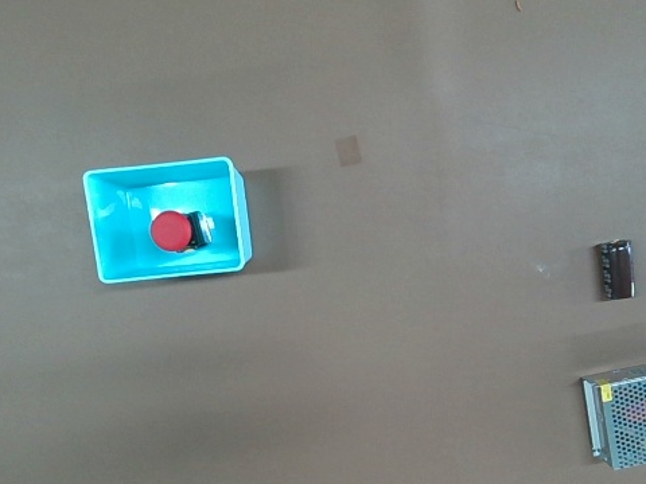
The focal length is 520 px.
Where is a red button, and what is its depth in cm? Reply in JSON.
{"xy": [171, 233], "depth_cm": 49.3}
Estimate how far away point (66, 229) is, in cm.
56.9
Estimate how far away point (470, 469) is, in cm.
60.4
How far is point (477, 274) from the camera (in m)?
0.58
